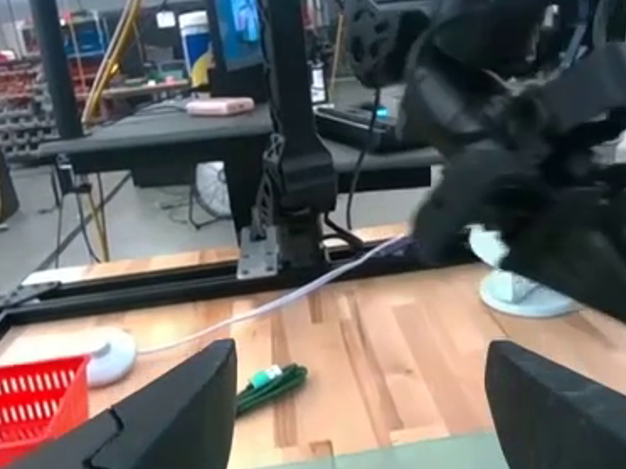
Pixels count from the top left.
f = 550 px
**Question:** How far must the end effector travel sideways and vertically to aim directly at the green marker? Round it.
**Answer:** That's 0.05 m left and 0.20 m down.

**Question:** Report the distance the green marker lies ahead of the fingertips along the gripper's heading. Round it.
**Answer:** Around 0.30 m to go.

